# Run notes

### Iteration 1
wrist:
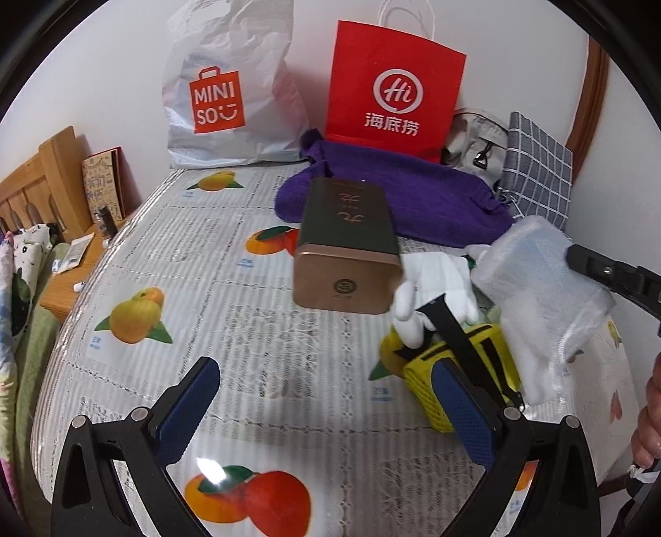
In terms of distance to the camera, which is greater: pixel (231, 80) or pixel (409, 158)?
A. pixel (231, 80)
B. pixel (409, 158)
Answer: B
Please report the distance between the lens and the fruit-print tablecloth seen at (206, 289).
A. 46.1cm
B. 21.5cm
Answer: B
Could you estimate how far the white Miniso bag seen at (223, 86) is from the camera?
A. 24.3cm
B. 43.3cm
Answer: A
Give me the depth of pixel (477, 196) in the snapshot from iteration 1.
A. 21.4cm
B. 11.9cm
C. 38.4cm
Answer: C

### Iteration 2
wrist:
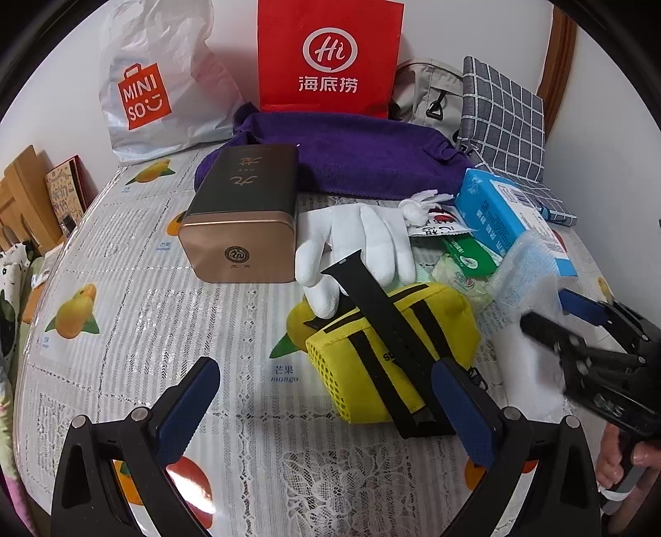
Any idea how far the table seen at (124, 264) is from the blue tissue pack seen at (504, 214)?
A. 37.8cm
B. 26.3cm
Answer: A

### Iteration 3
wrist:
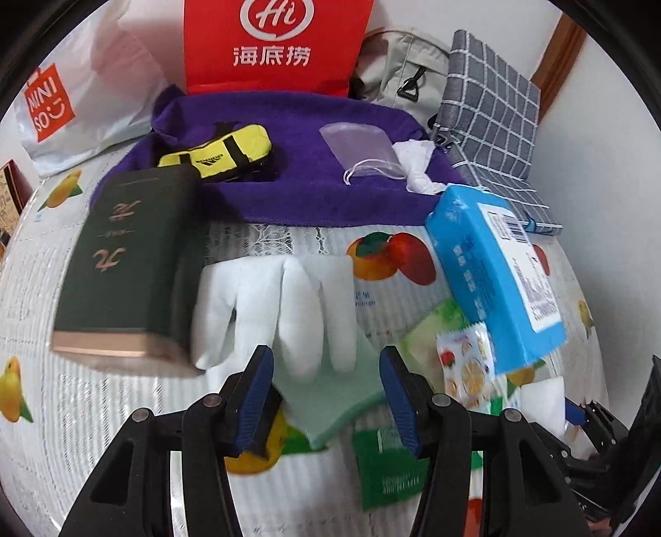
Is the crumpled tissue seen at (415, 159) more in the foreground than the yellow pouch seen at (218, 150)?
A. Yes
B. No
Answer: B

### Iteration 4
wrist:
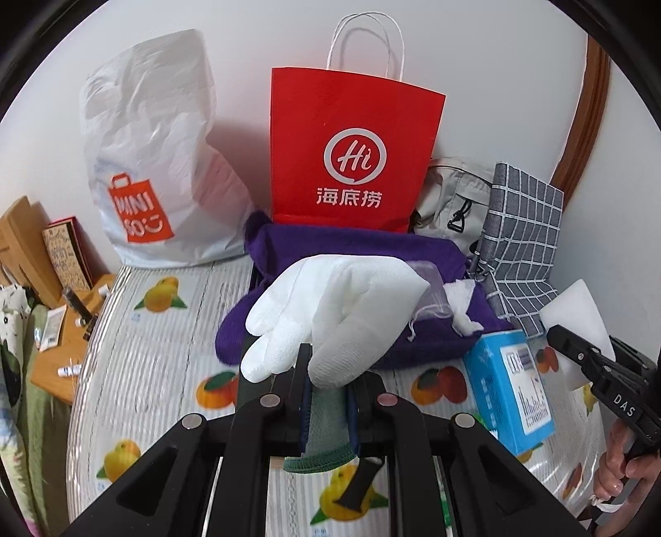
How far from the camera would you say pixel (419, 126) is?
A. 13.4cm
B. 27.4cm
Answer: B

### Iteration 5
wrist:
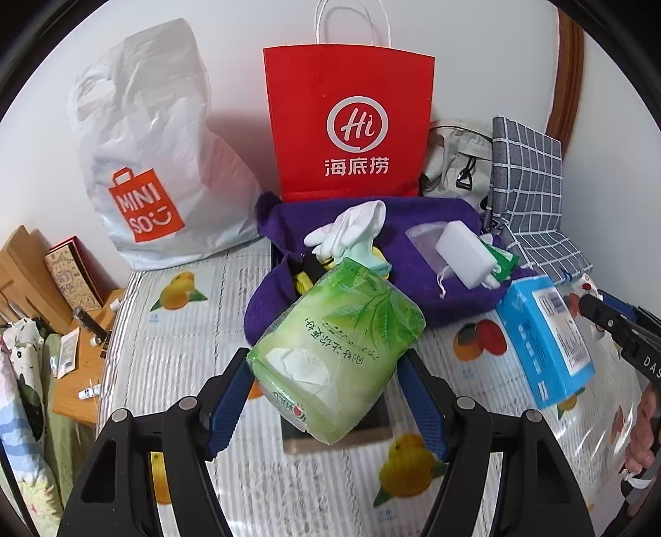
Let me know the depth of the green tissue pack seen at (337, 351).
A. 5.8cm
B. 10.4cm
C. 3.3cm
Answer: B
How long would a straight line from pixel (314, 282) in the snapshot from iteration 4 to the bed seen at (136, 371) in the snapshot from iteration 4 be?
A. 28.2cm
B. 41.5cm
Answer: A
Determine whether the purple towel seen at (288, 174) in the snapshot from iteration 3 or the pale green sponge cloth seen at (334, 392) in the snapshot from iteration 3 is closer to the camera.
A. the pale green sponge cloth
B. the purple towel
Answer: A
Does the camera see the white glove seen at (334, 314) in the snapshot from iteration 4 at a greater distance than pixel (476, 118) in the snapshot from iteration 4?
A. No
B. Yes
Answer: A
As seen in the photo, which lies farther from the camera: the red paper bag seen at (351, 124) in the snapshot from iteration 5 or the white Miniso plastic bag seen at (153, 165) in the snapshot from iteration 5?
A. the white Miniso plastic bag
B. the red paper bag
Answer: B
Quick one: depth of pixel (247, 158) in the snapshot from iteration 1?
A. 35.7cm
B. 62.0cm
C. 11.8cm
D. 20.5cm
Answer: A
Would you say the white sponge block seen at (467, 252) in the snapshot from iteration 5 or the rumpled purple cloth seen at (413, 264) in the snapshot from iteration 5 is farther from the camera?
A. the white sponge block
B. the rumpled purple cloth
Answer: B
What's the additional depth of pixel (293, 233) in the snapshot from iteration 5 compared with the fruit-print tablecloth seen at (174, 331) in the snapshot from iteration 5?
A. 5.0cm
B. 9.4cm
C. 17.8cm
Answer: B
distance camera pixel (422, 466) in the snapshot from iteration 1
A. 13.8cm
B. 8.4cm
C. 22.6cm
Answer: A
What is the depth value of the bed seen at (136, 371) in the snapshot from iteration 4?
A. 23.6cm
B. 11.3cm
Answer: A
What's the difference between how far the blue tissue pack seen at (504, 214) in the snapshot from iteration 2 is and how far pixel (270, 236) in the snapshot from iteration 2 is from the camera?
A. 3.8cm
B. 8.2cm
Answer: A
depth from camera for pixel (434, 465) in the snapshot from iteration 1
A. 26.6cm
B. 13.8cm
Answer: B
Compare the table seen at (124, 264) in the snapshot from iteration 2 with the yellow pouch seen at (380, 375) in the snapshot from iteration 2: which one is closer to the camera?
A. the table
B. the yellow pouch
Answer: B
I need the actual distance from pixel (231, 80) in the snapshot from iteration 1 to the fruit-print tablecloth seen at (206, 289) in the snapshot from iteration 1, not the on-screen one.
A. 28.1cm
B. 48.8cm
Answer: A
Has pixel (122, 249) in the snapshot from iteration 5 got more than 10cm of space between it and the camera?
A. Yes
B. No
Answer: A
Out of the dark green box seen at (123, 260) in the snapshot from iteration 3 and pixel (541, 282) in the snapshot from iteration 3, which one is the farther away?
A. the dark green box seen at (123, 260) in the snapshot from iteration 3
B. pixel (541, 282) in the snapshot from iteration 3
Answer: B
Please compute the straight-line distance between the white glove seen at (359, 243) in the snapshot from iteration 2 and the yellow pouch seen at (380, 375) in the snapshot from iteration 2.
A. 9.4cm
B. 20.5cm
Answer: A
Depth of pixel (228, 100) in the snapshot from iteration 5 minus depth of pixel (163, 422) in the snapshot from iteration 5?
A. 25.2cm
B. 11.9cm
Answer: A
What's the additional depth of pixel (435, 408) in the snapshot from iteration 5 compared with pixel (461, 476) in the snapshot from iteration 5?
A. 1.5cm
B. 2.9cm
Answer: B
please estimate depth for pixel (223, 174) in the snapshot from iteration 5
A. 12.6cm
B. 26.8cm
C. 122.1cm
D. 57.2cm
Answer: B
